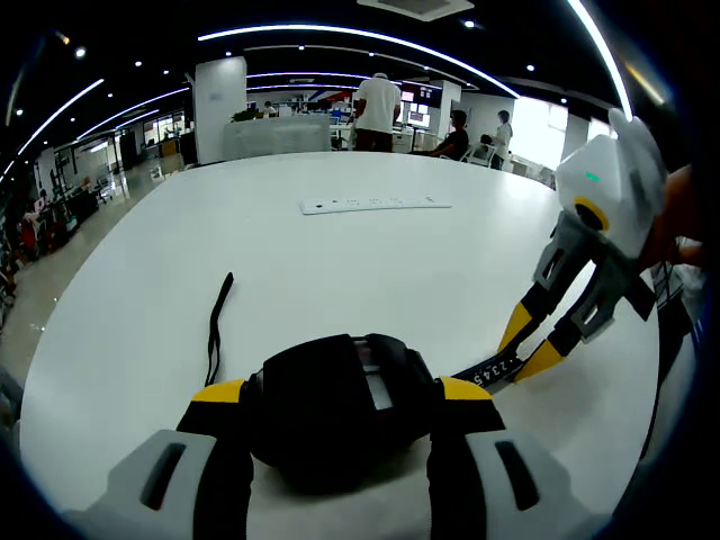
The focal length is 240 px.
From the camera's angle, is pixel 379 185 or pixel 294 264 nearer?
pixel 294 264

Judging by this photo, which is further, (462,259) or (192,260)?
(462,259)

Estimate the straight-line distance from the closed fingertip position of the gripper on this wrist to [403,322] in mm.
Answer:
92

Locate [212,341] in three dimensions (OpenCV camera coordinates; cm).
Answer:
(-10.8, 5.3, 15.7)

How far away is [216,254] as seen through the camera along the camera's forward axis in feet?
0.84

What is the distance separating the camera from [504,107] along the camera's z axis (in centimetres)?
404.5

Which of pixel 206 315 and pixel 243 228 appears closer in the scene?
pixel 206 315

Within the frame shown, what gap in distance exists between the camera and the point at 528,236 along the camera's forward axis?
379 millimetres

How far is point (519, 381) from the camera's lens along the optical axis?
0.14m

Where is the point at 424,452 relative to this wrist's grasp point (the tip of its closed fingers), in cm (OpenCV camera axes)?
(4.2, 5.0, -0.7)

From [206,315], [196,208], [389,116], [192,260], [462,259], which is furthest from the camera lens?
[389,116]

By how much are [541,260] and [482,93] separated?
7.51m

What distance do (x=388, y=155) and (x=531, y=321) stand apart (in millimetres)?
898

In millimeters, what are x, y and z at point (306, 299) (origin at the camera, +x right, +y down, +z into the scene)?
(-40, 23, 210)

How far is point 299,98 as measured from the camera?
5.01 metres

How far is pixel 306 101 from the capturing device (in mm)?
4973

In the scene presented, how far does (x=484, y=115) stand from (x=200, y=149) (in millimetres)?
7348

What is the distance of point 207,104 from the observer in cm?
366.7

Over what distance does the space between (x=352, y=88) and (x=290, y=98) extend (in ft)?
5.59

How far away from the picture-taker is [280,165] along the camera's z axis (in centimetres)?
63.6

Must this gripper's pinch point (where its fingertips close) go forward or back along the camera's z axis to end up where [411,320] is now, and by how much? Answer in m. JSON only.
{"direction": "forward", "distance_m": 0.082}

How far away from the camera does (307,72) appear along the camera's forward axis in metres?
4.61

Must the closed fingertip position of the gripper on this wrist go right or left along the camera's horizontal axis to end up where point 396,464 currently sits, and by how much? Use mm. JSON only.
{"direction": "right", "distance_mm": 24}

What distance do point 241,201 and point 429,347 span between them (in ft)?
1.30

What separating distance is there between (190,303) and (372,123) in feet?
9.67

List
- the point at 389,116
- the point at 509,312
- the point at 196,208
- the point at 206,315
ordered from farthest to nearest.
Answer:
the point at 389,116
the point at 196,208
the point at 509,312
the point at 206,315

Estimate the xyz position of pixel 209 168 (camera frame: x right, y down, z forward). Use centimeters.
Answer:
(-50.2, -37.8, 67.7)
